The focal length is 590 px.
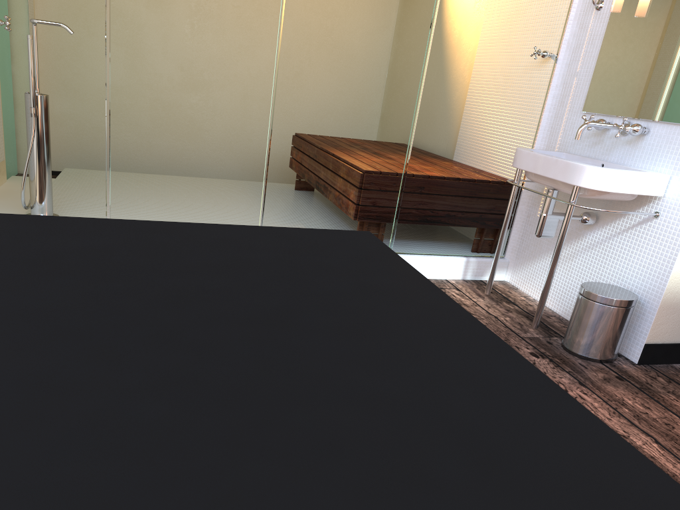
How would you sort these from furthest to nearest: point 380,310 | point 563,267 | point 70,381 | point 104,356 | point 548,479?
point 563,267 → point 380,310 → point 104,356 → point 70,381 → point 548,479

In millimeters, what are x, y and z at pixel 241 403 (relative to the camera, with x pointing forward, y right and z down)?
(307, -51, 65)

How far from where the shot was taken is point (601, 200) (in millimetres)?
2618

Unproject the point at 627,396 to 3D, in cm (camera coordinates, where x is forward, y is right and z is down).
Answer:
(212, 104, 43)

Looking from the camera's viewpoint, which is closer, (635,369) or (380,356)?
(380,356)

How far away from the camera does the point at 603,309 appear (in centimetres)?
229

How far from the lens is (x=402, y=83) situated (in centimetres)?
275

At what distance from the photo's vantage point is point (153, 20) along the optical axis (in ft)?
7.83

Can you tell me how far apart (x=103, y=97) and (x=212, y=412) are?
8.07ft

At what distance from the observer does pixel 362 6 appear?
8.50 feet

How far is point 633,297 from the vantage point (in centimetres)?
232

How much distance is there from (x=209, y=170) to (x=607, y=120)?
1.79m

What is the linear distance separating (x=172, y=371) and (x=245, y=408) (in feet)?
0.18

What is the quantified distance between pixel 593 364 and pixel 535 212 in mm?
1001

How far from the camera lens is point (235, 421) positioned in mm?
291

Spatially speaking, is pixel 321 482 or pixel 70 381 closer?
pixel 321 482

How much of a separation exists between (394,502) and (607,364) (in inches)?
93.4

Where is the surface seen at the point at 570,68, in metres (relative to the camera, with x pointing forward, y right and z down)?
(2.87, 1.12, -1.02)

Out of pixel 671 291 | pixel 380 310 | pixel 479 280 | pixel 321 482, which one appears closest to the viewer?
pixel 321 482

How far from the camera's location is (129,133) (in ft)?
8.22

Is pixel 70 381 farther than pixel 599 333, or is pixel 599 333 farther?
pixel 599 333

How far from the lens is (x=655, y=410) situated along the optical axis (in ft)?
6.71

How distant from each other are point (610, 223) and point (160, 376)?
259 centimetres
